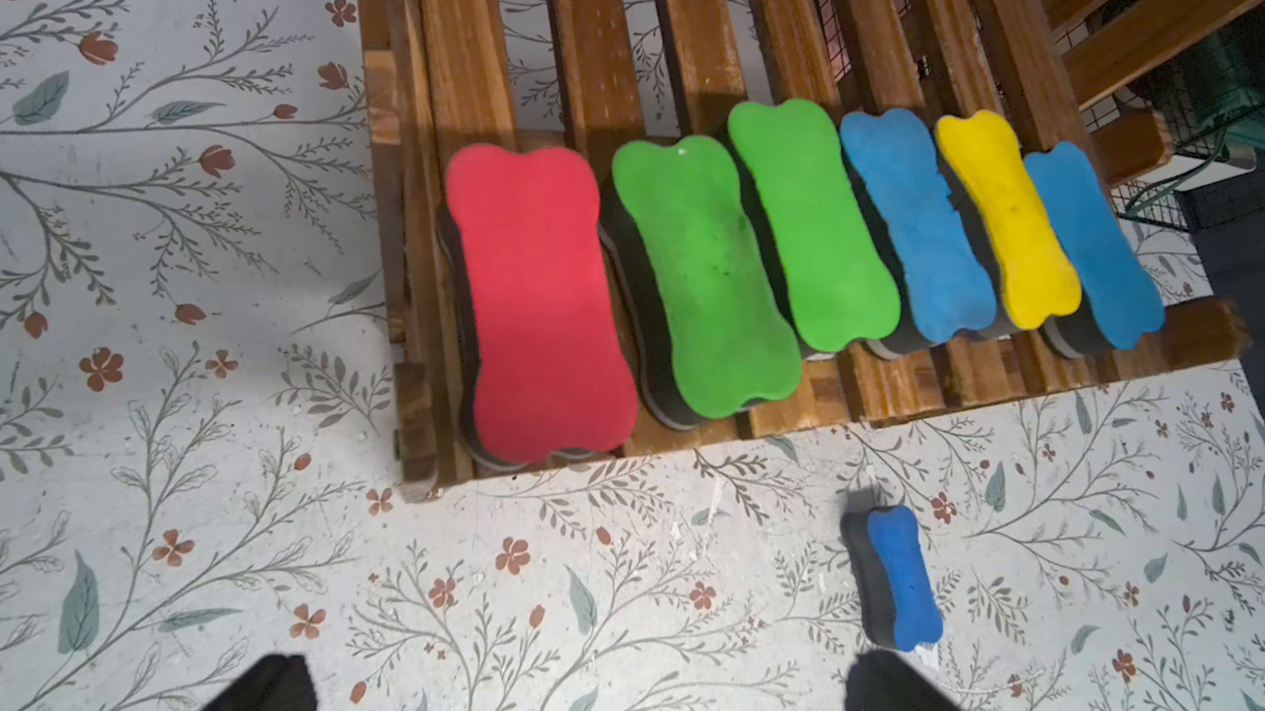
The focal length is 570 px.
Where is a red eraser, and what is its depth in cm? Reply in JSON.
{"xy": [550, 395], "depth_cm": 12.2}
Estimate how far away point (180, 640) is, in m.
0.232
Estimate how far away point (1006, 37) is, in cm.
23.8
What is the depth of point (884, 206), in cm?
16.6
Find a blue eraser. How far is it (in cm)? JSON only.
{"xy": [889, 145], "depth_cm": 17.3}
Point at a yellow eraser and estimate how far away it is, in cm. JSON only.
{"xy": [980, 145], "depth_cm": 18.4}
